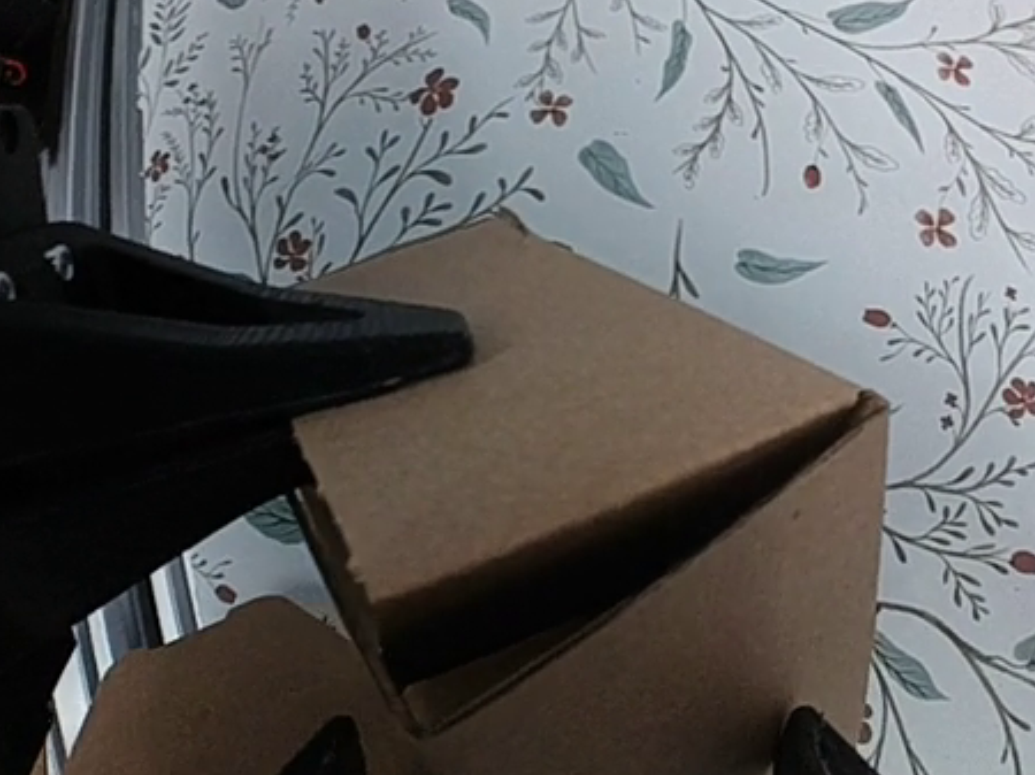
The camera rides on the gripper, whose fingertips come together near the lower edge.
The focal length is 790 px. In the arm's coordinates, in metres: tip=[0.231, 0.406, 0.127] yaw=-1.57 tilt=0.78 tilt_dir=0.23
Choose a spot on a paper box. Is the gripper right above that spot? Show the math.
Paper box: pixel (594, 543)
Where the gripper would land: (569, 753)
Offset right in the picture ≈ 0.009 m
Offset up in the picture ≈ 0.026 m
Picture right, in the arm's axes = (cos(yaw), sin(yaw)) = (cos(-1.57), sin(-1.57)) = (0.001, -1.000)
Picture up, in the arm's axes = (-sin(yaw), cos(yaw)) = (1.000, 0.001)
Move = offset right * picture right + offset up * picture up = 0.009 * (0.001, -1.000) + 0.026 * (1.000, 0.001) = (0.026, -0.009) m
Target = tip + move = (0.231, 0.406) + (0.026, -0.009) = (0.257, 0.397) m
Distance to move = sqrt(0.026^2 + (-0.009)^2) = 0.028 m
Lined up (within 0.02 m)? 0.028 >= 0.02, so no
